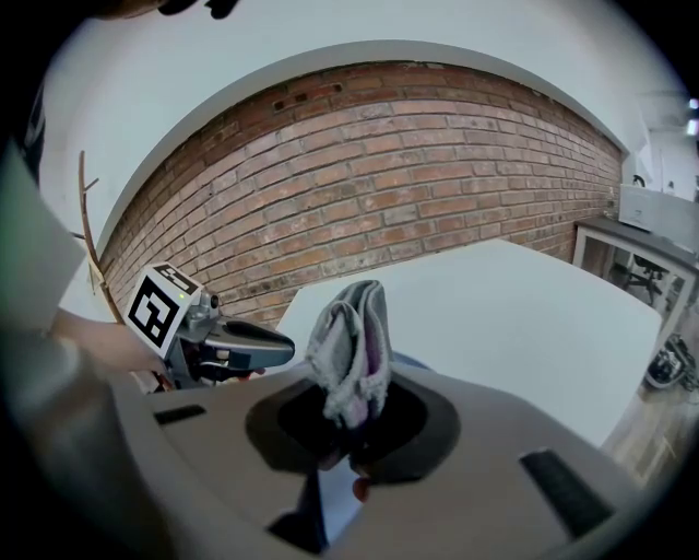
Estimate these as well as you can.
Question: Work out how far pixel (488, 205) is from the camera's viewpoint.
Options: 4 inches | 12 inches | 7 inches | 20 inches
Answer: 20 inches

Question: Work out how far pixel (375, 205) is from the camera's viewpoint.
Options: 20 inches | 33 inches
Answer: 20 inches

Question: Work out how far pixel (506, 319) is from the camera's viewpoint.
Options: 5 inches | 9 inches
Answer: 9 inches

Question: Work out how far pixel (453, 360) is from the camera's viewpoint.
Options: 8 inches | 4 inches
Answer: 8 inches

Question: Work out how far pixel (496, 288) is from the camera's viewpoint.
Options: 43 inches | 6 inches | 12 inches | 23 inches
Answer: 12 inches

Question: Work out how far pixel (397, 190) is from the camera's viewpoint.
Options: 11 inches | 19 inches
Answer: 19 inches

